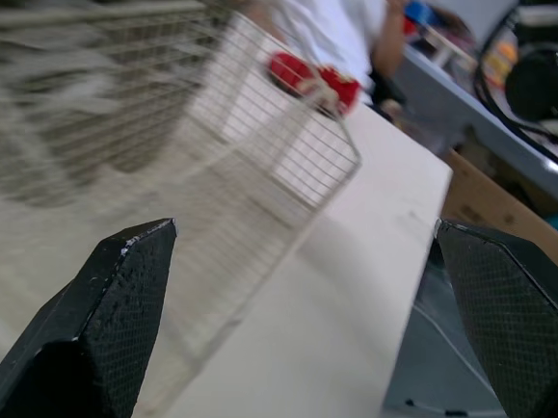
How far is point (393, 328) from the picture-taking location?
1.271 ft

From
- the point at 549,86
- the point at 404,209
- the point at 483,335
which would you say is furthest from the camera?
the point at 404,209

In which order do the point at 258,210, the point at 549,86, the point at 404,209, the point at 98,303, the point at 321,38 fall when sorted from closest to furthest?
the point at 98,303 < the point at 549,86 < the point at 258,210 < the point at 404,209 < the point at 321,38

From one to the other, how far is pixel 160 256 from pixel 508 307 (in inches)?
2.90

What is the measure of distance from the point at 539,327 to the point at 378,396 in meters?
0.298

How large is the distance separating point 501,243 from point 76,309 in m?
0.079

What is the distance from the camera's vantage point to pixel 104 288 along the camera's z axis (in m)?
0.063

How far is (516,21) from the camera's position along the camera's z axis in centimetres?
30.4

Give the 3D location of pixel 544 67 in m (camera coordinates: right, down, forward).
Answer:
(0.201, -0.107, 0.288)

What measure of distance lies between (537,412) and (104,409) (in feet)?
0.240

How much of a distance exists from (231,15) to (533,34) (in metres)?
0.235

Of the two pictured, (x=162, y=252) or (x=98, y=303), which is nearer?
(x=98, y=303)

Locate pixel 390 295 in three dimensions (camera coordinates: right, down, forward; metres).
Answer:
(0.123, 0.094, 0.418)

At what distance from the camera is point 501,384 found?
0.247 feet

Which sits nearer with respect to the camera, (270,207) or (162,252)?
(162,252)

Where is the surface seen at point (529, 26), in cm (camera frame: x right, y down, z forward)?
(19.7, -14.3, 29.7)

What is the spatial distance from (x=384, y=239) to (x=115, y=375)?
1.469 ft

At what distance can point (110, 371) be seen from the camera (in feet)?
0.206

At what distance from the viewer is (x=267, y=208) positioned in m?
0.417

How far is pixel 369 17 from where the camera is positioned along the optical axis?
1091 millimetres

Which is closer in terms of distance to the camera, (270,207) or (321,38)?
(270,207)

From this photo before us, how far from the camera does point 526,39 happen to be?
0.302m

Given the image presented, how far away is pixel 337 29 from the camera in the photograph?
1.044 meters
